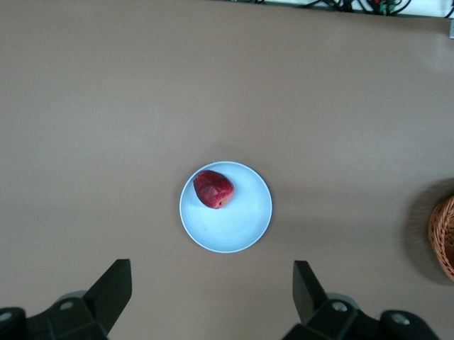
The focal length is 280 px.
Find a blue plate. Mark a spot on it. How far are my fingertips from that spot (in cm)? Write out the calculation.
Where the fingertips would meet: pixel (211, 276), depth ≈ 16.4 cm
Blue plate: pixel (234, 227), depth ≈ 61.6 cm
Ahead = object depth − fingertip depth = 61.6 − 16.4 = 45.2 cm
Right of the fingertips ≈ 2.2 cm
Down from the fingertips ≈ 5.9 cm
Distance = √(ahead² + right² + down²) = √(45.2² + 2.2² + 5.9²) = 45.6 cm
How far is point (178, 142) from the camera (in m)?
0.610
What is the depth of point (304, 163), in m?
0.615
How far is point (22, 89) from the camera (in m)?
0.599
